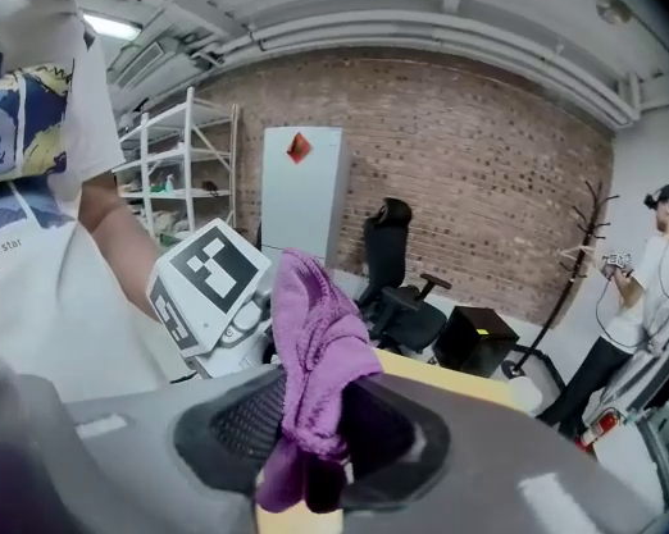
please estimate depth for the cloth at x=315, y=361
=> ~89 millimetres
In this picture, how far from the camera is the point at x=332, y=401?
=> ~78 millimetres
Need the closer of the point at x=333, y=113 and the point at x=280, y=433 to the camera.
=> The point at x=280, y=433
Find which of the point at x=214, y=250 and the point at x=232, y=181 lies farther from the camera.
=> The point at x=232, y=181
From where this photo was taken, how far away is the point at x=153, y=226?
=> ~1856 millimetres
